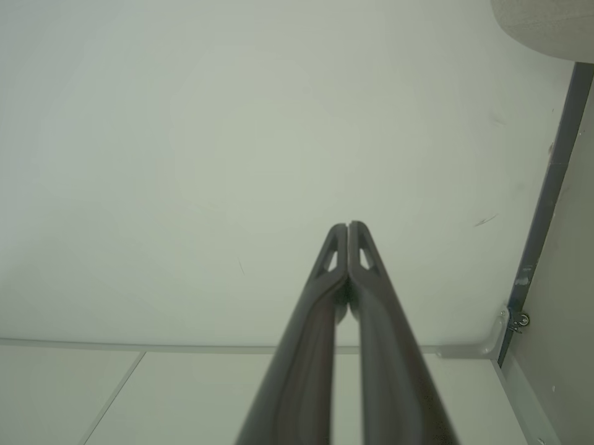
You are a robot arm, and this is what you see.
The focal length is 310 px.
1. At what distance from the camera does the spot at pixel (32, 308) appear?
108.0 centimetres
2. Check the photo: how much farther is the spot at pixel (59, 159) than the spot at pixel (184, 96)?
12.0 centimetres
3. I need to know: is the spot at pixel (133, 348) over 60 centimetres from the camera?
yes
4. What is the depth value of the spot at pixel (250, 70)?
68.6 centimetres
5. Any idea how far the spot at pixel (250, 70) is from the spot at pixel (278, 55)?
6.6 centimetres
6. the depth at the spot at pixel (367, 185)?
76.1 centimetres
